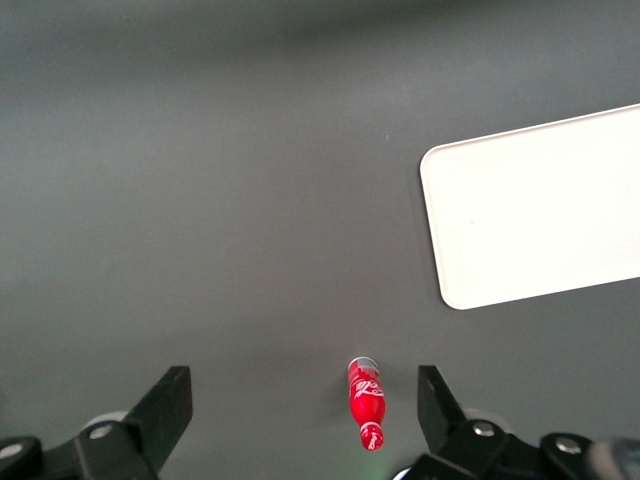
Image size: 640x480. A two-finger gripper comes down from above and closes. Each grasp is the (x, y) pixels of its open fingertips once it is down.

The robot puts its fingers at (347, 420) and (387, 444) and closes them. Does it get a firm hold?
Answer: Yes

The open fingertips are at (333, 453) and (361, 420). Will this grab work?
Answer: No

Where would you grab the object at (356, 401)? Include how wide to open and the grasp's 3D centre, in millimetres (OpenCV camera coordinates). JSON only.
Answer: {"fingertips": [[353, 429], [388, 433]], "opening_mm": 46, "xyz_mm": [61, 252, 504]}

